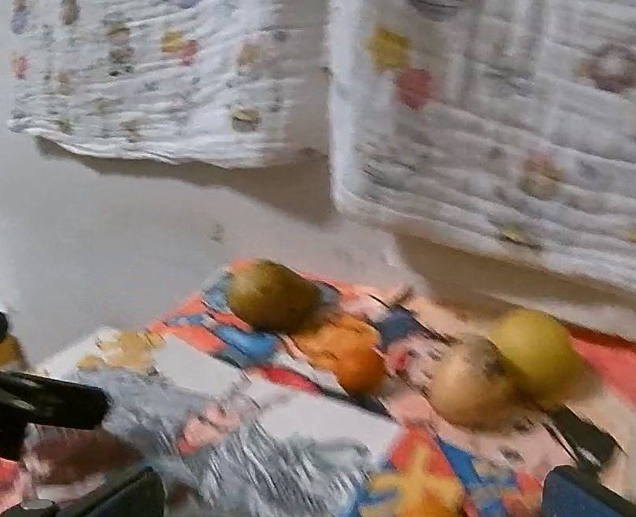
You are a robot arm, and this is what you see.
**Question:** Hey, which is nearer the camera, pixel (157,236) or pixel (166,381)? Reply in plain English.
**Answer:** Pixel (166,381), it seems.

**Question:** I'd like the distance from the camera to pixel (100,205). Reply in plain English.
**Answer:** It's about 27.0 inches away.

**Question:** Would you say pixel (374,61) sits under 40 inches away from the camera? Answer yes or no.
**Answer:** Yes.

**Question:** Who's farther from the camera here, pixel (349,292) or pixel (440,480)? Reply in plain English.
**Answer:** I'd go with pixel (349,292).

**Question:** What is the distance between pixel (440,480) and pixel (157,236), measured point to point? Reply in plain English.
**Answer:** Roughly 17.6 inches in a straight line.

**Question:** Is pixel (331,475) in excess of 30 inches from the lens? Answer yes or no.
**Answer:** No.

**Question:** If you stretched a string from pixel (331,475) straight to pixel (374,61), how long would it be? Reply in plain English.
**Answer:** The distance is about 10.1 inches.

